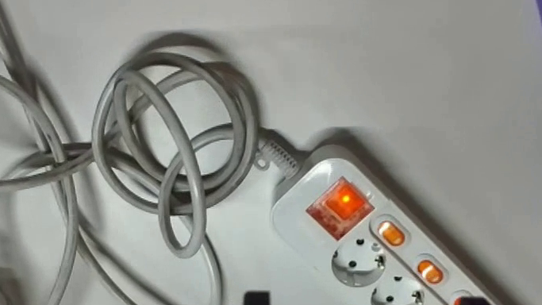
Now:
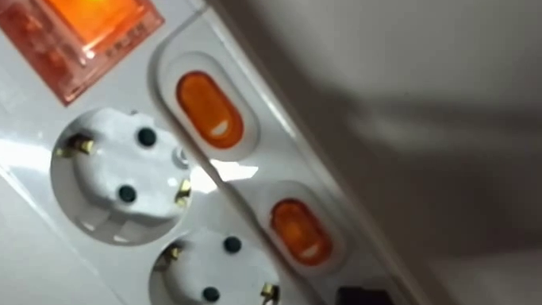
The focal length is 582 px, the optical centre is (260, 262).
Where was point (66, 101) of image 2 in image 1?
[337, 239]
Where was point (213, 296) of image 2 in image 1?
[392, 300]
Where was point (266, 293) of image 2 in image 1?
[415, 296]
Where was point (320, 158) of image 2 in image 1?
[435, 243]
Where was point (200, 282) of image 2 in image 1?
[386, 295]
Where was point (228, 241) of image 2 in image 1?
[397, 277]
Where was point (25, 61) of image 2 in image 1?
[322, 228]
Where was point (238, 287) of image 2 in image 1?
[402, 295]
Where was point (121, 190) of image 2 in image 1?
[350, 263]
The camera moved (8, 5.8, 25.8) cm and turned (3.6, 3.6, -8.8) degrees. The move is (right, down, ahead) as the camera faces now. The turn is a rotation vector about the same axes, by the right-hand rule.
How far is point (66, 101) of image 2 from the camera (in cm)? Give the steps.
Match in image 1: (337, 239)
Lens distortion: small
Corrected for the turn = (337, 239) rotated by (-3.6, -3.6, 8.8) degrees = (300, 285)
Parallax in x = 300 - 66 = 234 px
Pixels from centre = 300 - 260 = 40 px
Depth = (focal length * move right - pixels from centre * move ahead) / parallax = (582 * 8 - 40 * 25.8) / 234 = (4656 - 1032) / 234 = 3624 / 234 = 15.5 cm
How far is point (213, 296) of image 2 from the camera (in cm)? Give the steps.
Match in image 1: (392, 300)
Lens distortion: small
Corrected for the turn = (392, 300) rotated by (-3.6, -3.6, 8.8) degrees = (345, 353)
Parallax in x = 345 - 213 = 132 px
Pixels from centre = 345 - 260 = 85 px
Depth = (focal length * move right - pixels from centre * move ahead) / parallax = (582 * 8 - 85 * 25.8) / 132 = (4656 - 2193) / 132 = 2463 / 132 = 18.7 cm
